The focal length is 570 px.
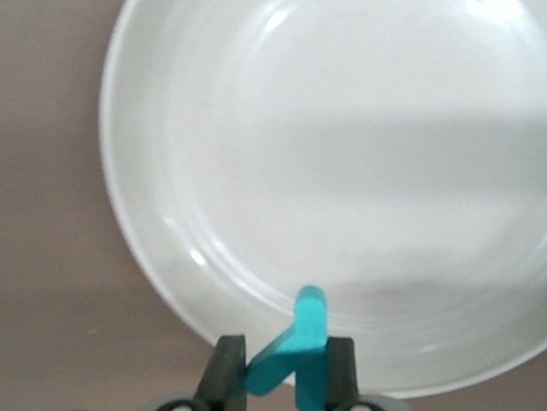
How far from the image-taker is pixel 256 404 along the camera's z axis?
0.26m

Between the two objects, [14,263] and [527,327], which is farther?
[14,263]

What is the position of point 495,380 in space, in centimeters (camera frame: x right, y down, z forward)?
(9.7, 7.6, 24.5)

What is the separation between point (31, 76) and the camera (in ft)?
0.72

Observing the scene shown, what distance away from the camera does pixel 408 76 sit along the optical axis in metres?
0.21

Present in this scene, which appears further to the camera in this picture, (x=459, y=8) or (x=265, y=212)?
(x=265, y=212)

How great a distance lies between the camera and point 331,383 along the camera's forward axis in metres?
0.14

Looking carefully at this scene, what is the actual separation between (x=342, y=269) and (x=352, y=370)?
0.09 m

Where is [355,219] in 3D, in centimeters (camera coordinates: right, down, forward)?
(3.2, 0.5, 22.4)

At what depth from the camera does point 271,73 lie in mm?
209

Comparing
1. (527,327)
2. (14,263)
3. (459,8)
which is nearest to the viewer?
(459,8)

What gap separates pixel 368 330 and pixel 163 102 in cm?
12.0

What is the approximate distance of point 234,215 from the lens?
0.736 feet

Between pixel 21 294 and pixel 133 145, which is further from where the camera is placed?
pixel 21 294

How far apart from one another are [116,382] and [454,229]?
15.6 centimetres

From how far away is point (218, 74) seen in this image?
208 mm

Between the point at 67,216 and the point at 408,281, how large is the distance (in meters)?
0.14

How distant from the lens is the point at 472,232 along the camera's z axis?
0.729 ft

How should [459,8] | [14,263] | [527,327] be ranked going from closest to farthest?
1. [459,8]
2. [527,327]
3. [14,263]

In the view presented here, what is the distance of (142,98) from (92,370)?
12.3 centimetres

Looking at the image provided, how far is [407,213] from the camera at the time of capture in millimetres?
222

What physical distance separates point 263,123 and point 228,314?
7.4 cm

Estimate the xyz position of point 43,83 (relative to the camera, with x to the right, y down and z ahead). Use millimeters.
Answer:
(-86, -46, 220)
